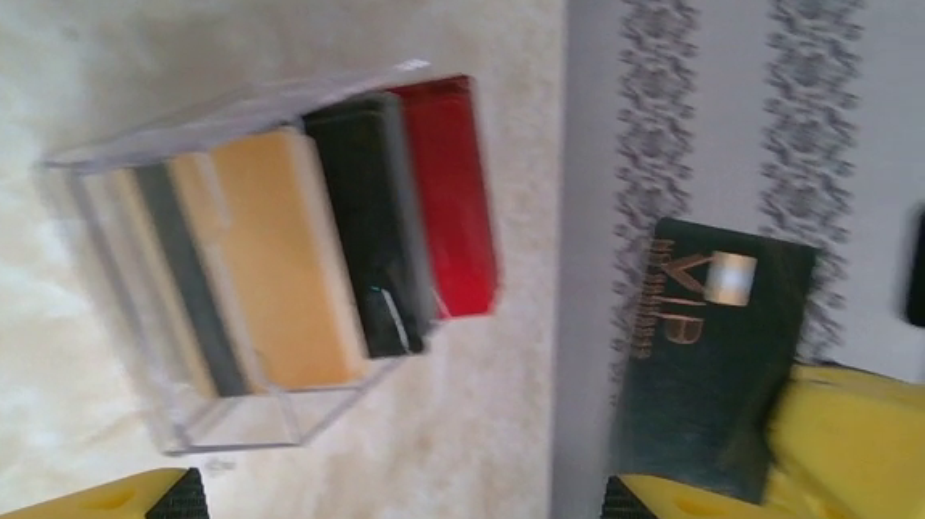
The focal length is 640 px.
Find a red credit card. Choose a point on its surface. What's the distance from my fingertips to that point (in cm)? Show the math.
Where the fingertips would meet: at (405, 502), depth ≈ 9.4 cm
Red credit card: at (439, 105), depth ≈ 21.6 cm
Forward = object depth - fingertip depth = 21.6 - 9.4 = 12.2 cm
Right of the fingertips ≈ 1.3 cm
Down from the fingertips ≈ -9.1 cm
Total distance = sqrt(forward^2 + right^2 + down^2) = sqrt(12.2^2 + 1.3^2 + (-9.1)^2) = 15.3 cm
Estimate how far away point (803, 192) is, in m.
0.571
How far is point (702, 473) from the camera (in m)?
0.148
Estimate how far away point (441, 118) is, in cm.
21.7
